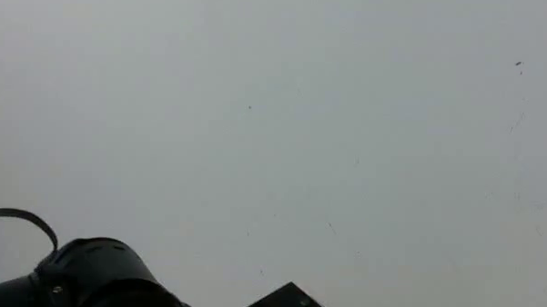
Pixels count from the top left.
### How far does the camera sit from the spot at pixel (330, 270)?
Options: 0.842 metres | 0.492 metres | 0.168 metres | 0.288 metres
0.842 metres

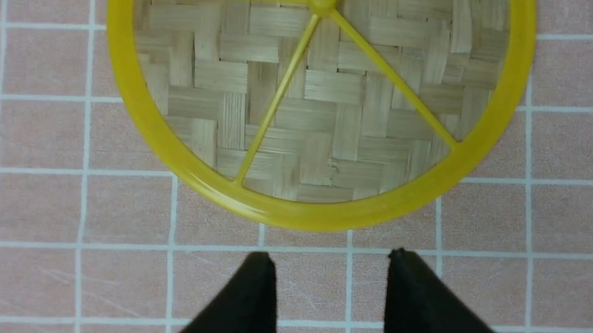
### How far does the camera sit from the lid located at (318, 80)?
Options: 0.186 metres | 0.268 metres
0.268 metres

